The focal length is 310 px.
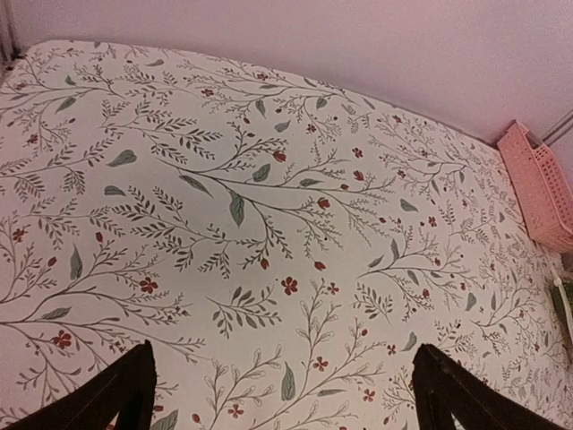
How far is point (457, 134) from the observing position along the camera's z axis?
1.789 ft

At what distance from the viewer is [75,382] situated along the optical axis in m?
0.175

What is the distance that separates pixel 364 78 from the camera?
1.550 feet

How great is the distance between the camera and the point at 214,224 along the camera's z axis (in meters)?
0.283

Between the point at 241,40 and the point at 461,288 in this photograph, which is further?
the point at 241,40

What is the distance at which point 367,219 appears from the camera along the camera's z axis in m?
0.350

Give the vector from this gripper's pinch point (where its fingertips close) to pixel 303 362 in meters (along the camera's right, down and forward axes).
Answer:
(0.017, 0.083, 0.154)

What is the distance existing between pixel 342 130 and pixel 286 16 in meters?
0.183

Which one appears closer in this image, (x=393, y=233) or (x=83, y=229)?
(x=83, y=229)

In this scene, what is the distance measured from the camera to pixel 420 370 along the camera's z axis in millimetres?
88

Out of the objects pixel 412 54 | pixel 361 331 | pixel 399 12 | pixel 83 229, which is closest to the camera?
pixel 83 229

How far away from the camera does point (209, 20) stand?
36.2cm

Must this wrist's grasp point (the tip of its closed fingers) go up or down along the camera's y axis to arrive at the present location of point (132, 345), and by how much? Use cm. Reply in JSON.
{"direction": "down", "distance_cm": 5.6}

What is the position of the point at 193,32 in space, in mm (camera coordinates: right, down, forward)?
(-129, -255, 375)

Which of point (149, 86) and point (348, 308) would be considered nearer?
point (348, 308)

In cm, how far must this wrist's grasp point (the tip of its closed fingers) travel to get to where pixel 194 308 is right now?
16.8

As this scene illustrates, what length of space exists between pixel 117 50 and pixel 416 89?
50.2 cm

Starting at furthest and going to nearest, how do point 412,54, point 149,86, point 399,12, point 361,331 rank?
point 412,54 → point 399,12 → point 149,86 → point 361,331

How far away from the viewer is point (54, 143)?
258mm

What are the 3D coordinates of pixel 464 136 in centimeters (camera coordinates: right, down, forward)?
(38.2, -15.7, 55.7)

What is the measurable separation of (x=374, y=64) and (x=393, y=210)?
25.3cm

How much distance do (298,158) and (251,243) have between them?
126 mm

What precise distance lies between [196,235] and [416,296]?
0.252 m

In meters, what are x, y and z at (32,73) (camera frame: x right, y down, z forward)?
(-0.337, -0.183, 0.284)

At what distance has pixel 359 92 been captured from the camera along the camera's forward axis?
19.52 inches

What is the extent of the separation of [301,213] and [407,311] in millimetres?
162

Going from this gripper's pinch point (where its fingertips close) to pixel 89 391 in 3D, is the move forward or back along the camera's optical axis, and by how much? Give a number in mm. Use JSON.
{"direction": "back", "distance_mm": 34}
